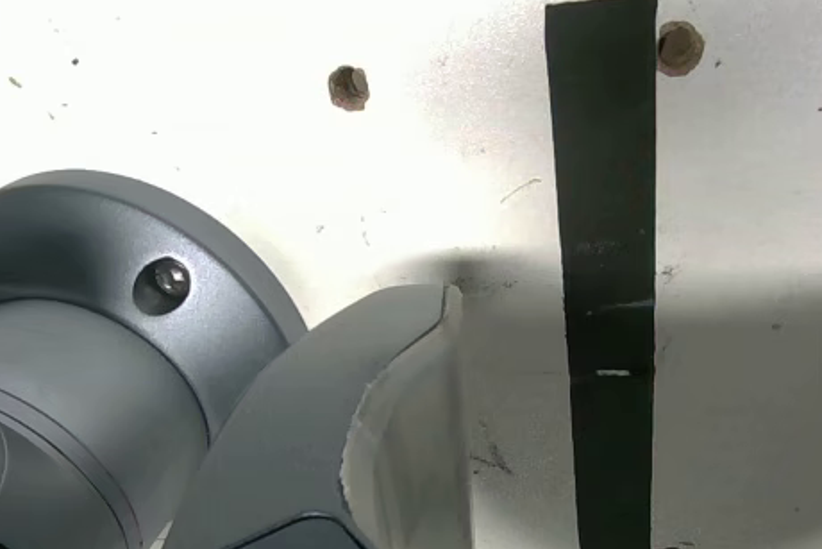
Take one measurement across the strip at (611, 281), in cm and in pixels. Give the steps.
Real size ≈ 2.0 cm
Edges: (563, 281), (654, 281)
Apparent size = 654 − 563 = 91 px
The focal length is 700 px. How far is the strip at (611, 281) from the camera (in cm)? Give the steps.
Depth = focal length × real size / apparent size = 700 × 2.0 / 91 = 15.4 cm
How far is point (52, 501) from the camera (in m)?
0.12
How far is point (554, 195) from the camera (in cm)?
14.6
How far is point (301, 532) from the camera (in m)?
0.07
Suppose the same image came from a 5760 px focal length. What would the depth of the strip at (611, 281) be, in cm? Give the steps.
Depth = focal length × real size / apparent size = 5760 × 2.0 / 91 = 126.6 cm
